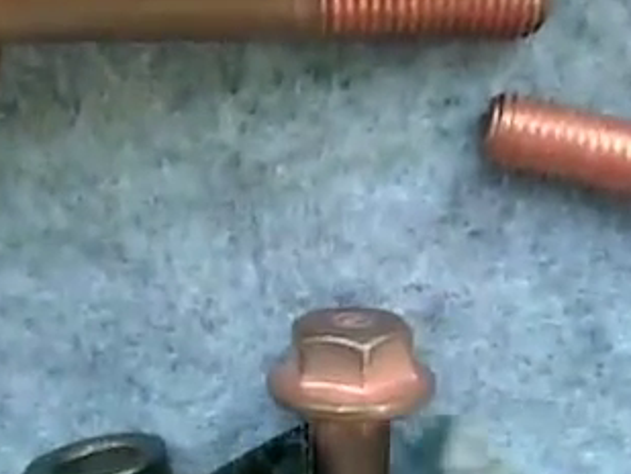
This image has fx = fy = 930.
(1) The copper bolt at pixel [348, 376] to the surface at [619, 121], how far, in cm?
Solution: It's about 4.2 centimeters.
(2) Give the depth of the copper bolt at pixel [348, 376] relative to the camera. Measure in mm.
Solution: 100 millimeters or so.
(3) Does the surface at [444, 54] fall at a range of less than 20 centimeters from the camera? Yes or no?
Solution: Yes.
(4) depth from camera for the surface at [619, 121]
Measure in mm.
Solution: Approximately 104 millimeters.
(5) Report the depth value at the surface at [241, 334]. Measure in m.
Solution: I'd estimate 0.112 meters.
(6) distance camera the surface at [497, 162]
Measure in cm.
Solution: I'd estimate 10.6 centimeters.
